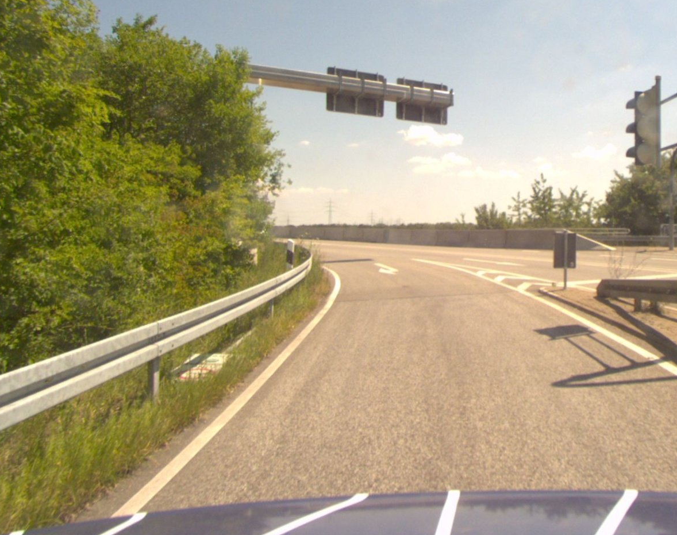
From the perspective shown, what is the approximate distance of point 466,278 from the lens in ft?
50.0

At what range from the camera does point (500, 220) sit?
38.7m

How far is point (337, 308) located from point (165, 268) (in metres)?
3.42

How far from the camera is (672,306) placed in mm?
5736

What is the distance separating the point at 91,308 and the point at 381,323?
4.40m

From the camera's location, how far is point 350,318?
9.85 m

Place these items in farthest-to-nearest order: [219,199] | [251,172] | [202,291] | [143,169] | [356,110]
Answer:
[356,110] → [251,172] → [219,199] → [202,291] → [143,169]

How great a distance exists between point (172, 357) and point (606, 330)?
18.5 ft

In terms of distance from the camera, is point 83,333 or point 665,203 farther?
point 665,203

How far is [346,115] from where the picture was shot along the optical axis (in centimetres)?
2391

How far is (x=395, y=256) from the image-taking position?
85.9 ft

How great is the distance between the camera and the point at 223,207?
484 inches

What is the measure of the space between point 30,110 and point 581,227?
3511 cm

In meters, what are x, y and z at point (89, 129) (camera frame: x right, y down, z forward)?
(-2.49, -1.46, 6.10)

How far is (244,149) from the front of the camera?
15.0 meters

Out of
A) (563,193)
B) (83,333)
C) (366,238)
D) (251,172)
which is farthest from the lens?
(366,238)

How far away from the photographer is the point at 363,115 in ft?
79.3

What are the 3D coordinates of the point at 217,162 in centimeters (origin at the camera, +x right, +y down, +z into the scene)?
(-284, -263, 1392)

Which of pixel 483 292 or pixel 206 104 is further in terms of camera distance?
pixel 206 104

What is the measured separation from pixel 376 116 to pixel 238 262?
1271cm

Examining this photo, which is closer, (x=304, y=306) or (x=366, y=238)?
(x=304, y=306)

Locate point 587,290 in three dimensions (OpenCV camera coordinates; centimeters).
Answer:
(581, 58, 1133)

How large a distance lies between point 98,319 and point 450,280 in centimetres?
1038
